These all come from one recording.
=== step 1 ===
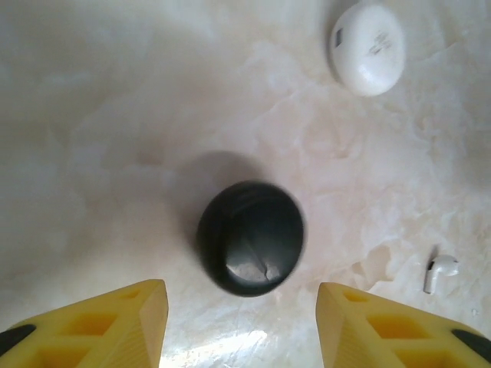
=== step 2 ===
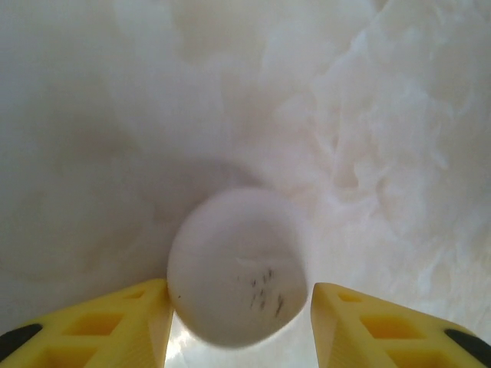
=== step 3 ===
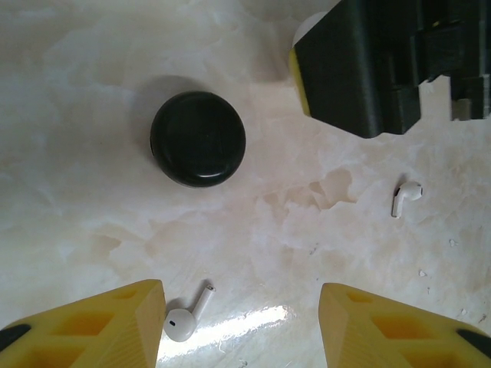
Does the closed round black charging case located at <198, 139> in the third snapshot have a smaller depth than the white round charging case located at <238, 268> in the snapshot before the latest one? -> no
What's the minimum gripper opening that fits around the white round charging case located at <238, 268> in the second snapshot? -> around 4.1 cm
